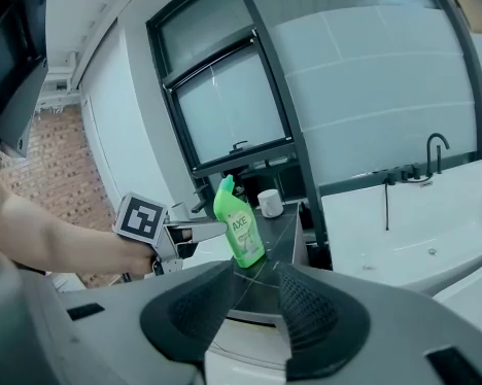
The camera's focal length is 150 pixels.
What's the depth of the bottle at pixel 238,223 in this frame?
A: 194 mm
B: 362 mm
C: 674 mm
B: 362 mm
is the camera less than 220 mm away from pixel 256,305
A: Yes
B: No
B: No
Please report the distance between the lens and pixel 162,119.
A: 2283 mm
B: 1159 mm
B: 1159 mm
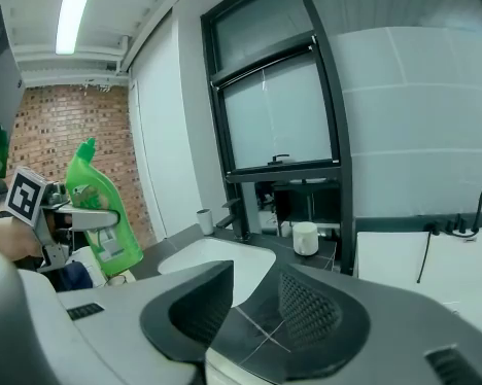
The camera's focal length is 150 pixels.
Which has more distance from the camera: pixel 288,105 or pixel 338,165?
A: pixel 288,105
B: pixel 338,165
A: pixel 288,105
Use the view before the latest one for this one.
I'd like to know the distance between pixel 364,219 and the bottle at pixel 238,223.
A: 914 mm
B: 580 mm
A: 914 mm
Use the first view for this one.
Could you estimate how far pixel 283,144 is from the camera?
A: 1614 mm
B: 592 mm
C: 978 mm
C: 978 mm
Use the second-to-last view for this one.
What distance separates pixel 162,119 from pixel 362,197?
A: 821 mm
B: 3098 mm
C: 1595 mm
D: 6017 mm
C: 1595 mm
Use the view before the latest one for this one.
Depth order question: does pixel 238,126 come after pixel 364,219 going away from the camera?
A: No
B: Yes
B: Yes
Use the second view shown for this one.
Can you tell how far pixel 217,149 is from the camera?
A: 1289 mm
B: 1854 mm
A: 1289 mm
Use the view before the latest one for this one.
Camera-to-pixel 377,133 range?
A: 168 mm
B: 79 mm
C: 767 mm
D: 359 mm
C: 767 mm
